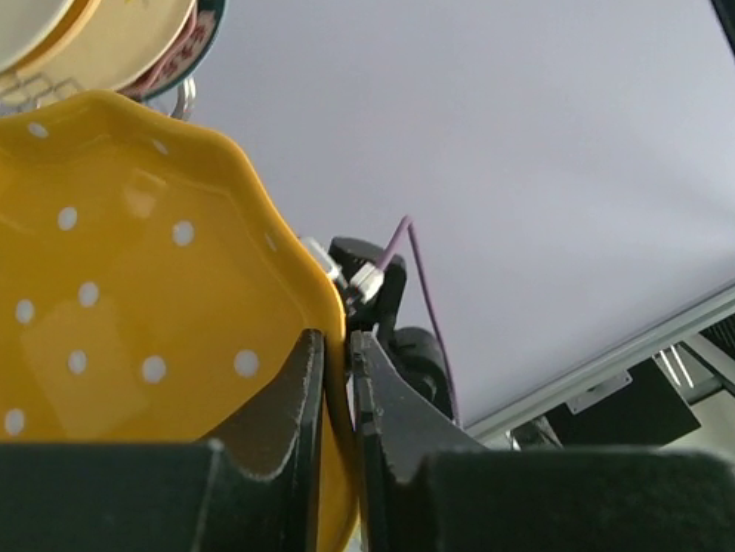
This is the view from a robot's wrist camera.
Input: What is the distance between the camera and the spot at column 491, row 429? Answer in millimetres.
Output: 852 mm
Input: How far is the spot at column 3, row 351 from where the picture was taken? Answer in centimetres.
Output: 18.6 cm
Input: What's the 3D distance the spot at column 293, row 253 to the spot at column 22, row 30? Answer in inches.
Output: 8.1 in
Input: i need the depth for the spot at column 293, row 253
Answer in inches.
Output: 6.0 in
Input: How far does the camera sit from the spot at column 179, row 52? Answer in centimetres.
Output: 43.7 cm
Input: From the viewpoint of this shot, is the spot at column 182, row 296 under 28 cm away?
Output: yes
